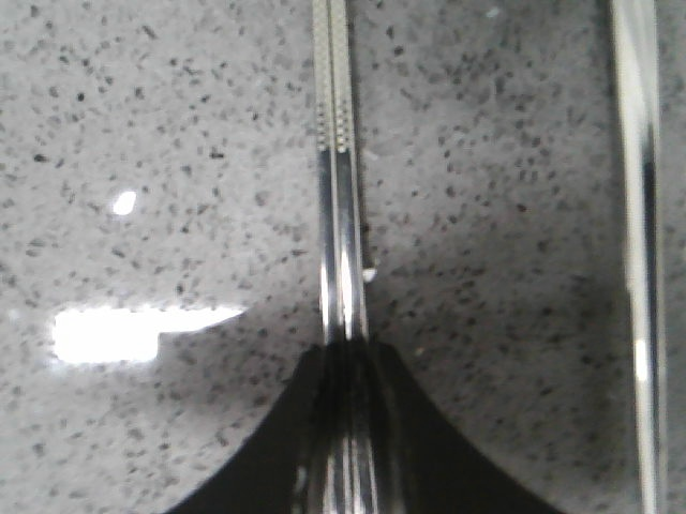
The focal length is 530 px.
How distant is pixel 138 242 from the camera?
4.88 inches

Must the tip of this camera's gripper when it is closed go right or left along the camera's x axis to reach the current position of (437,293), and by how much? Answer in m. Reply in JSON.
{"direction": "right", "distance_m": 0.020}

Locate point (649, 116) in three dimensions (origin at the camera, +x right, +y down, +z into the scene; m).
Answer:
(0.068, -0.028, 0.117)

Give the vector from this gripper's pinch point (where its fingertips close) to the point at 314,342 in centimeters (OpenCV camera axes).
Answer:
(-0.9, -0.9, 0.9)

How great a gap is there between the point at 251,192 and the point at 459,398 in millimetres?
69

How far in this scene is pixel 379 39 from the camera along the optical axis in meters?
0.117

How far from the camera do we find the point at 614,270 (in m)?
0.122

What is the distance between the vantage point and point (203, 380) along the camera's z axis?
12.7 centimetres

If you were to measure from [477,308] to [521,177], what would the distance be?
3.2cm

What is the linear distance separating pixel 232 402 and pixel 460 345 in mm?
56

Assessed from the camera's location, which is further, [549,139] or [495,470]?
[549,139]

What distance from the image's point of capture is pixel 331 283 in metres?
0.123

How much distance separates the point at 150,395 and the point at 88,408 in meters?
0.016

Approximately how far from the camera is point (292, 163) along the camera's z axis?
4.77 inches

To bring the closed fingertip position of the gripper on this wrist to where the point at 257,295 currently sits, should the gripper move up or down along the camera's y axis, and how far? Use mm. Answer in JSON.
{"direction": "up", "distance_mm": 20}

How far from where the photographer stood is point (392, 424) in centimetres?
8.3

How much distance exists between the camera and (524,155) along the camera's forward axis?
11.9cm

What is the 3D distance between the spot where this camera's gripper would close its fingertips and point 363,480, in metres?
0.023

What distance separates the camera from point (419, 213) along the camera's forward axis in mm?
122

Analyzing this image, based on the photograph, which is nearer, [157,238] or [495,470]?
[495,470]

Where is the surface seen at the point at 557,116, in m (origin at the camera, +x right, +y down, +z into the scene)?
(0.049, -0.029, 0.118)

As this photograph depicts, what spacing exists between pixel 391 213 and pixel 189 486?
0.083 metres

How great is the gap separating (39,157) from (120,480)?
8.0 cm

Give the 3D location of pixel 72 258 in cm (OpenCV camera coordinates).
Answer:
(-6.3, 0.3, 12.5)

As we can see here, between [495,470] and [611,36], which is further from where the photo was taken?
[611,36]
